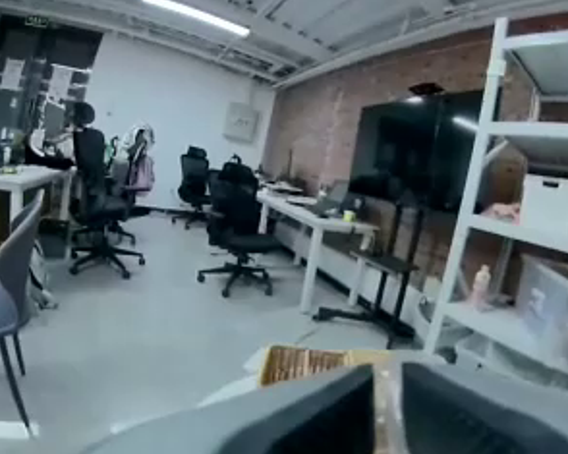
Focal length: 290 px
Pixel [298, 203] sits 282.6 centimetres from the camera.
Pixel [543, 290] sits 74.2 centimetres from the camera.
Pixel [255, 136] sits 487.6 centimetres from the camera.
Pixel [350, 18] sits 264.5 centimetres from the camera.
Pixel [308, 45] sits 336.4 centimetres from the camera.
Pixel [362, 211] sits 252.6 centimetres from the camera.
